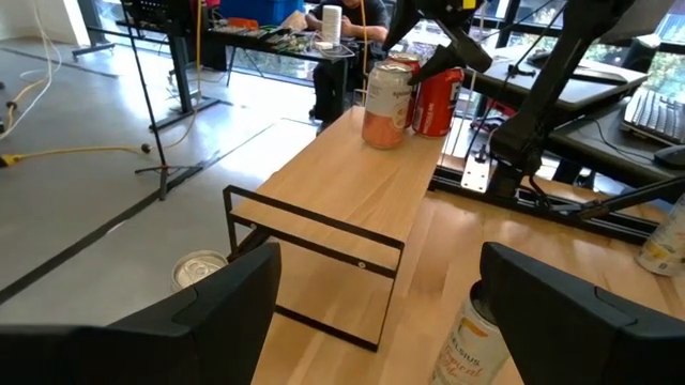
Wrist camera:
Question: I want to know how far the surface at x=12, y=264 is from the camera. Report lengths in meters. Digits only.
Answer: 1.51

Question: I want to know how far the surface at x=576, y=74 is from the camera. Report lengths in meters. Digits only.
Answer: 1.05

Question: I want to know how far the surface at x=122, y=79 is from the camera. Report lengths in meters. Digits only.
Answer: 3.46

